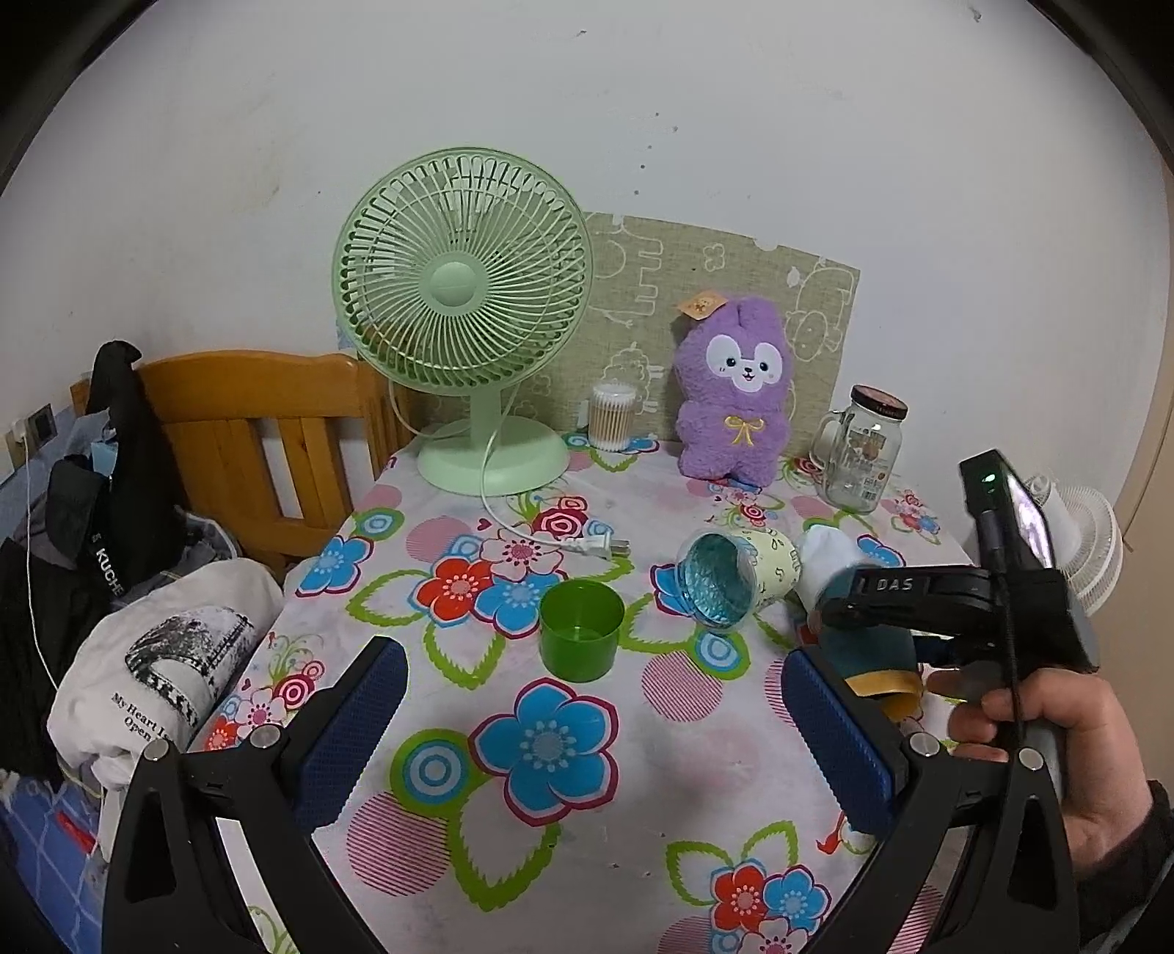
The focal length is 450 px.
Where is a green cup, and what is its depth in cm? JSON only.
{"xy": [580, 627], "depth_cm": 29.6}
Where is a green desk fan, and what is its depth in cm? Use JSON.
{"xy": [461, 293], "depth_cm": 29.8}
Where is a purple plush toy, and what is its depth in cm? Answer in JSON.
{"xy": [737, 392], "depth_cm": 46.0}
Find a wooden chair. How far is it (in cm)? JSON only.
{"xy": [249, 439], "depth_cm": 56.5}
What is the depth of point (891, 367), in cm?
52.1
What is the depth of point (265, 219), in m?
0.405
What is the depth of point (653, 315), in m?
0.511
